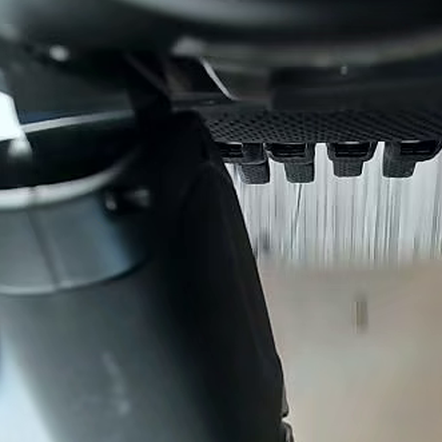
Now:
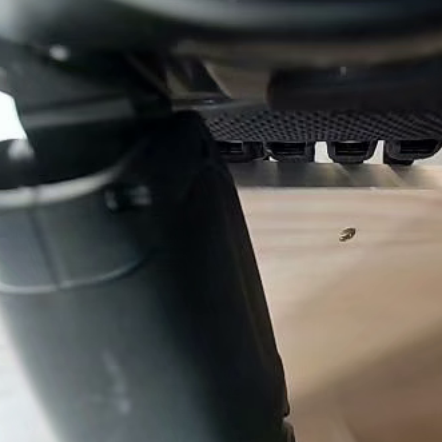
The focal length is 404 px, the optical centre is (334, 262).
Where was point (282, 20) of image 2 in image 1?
on the gripper
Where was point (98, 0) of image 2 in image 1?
on the gripper
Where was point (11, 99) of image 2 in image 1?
on the gripper
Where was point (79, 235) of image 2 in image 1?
on the gripper
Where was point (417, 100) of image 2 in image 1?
on the gripper
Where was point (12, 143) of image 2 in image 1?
on the gripper
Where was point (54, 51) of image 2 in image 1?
on the gripper
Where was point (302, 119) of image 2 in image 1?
on the gripper
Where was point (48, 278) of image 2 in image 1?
on the gripper
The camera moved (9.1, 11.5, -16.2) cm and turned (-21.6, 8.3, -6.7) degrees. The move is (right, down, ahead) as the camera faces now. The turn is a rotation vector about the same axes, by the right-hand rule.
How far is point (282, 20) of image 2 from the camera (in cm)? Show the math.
In image 1: it moves with the camera, so can't triangulate
Depth ≈ 4.5 cm
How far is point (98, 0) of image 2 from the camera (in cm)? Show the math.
In image 1: it moves with the camera, so can't triangulate
Depth ≈ 4.4 cm
